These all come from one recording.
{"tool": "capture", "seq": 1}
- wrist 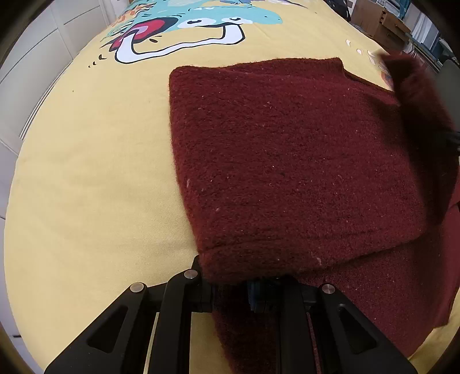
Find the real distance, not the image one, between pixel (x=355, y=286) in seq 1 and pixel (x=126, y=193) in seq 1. 188 mm.
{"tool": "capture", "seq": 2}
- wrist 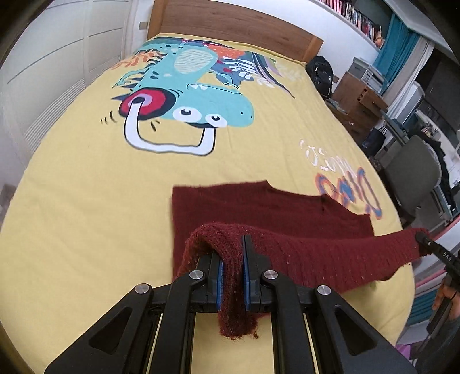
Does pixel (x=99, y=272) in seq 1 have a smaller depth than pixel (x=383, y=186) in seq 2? Yes.
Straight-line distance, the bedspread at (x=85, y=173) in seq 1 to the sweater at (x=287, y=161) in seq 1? 186 mm.
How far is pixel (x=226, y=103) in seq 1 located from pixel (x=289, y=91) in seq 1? 62 mm.
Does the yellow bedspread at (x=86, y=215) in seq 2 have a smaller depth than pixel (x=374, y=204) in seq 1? No.
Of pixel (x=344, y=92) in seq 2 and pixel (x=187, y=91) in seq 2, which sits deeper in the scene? Pixel (x=344, y=92) in seq 2.
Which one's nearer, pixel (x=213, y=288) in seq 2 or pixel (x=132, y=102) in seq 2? Pixel (x=213, y=288) in seq 2.
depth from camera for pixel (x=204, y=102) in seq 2 546 mm.
